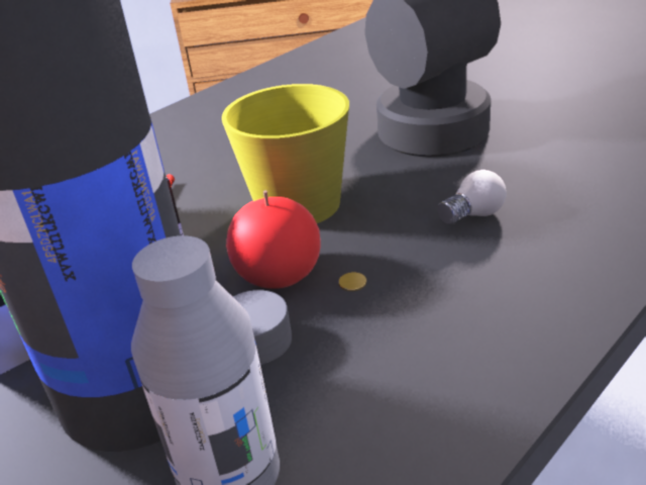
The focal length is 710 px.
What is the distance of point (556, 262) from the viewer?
17.96 inches

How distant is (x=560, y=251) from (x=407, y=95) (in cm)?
19.8

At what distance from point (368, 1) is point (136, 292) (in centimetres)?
170.0

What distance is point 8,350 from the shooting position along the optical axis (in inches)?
16.39

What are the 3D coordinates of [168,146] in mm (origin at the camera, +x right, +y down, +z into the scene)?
(-144, -90, 659)

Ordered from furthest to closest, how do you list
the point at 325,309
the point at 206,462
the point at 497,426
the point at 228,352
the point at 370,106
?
the point at 370,106 > the point at 325,309 > the point at 497,426 > the point at 206,462 > the point at 228,352

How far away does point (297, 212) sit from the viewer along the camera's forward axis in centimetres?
44.0

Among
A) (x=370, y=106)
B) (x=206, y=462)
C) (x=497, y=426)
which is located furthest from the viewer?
(x=370, y=106)

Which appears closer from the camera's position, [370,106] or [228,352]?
[228,352]

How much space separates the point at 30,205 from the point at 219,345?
9.3cm

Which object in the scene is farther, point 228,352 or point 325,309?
point 325,309

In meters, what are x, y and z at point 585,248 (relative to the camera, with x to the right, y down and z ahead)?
(0.173, 0.004, 0.465)

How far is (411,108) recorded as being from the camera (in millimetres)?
590

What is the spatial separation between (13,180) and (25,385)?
18.2 centimetres

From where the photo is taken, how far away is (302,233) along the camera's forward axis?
0.434 m

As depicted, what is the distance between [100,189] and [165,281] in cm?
5.4

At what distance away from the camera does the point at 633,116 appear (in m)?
0.614

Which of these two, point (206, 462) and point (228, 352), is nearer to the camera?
point (228, 352)

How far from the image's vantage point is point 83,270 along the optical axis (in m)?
0.300

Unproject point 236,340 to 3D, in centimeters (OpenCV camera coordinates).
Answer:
(-3.5, 3.9, 28.4)

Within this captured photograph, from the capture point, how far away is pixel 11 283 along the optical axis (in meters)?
0.308

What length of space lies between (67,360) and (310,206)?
227 millimetres

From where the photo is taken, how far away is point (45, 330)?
0.319 m
